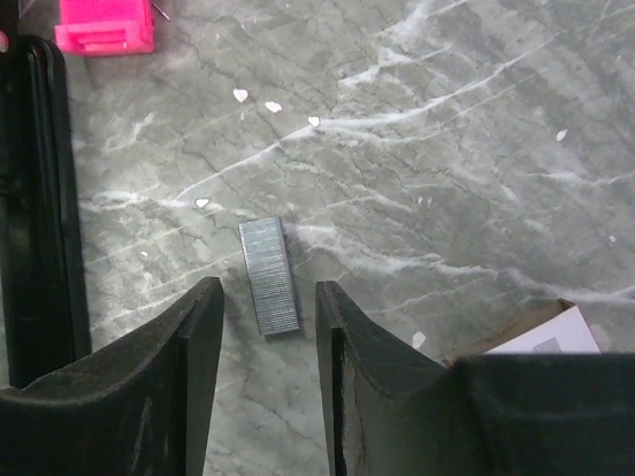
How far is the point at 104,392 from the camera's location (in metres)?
0.066

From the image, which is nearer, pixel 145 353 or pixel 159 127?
pixel 145 353

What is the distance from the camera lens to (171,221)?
0.154 metres

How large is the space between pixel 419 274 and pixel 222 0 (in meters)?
0.104

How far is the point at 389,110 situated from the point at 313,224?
42 mm

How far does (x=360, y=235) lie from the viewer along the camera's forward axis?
15.4 centimetres

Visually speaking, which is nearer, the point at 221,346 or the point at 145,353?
the point at 145,353

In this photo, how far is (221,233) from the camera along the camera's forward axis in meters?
0.154

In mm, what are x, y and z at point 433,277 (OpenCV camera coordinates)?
(35, 12, 155)

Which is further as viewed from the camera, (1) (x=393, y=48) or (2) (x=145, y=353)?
(1) (x=393, y=48)

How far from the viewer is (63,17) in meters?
0.138

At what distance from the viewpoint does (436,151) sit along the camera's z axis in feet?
0.502

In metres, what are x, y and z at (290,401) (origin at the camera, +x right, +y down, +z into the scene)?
(-0.009, 0.051, 0.157)

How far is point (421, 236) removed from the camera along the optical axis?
6.07 inches

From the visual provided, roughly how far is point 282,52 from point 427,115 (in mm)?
48

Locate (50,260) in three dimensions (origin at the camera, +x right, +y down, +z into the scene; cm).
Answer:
(-7.9, 0.7, 14.3)

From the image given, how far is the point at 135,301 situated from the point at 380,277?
7.7cm

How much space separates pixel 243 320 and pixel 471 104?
0.096 metres

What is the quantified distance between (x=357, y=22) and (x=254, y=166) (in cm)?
5.4

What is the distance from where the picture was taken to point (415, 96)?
5.99 inches

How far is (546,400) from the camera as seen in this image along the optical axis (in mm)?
34
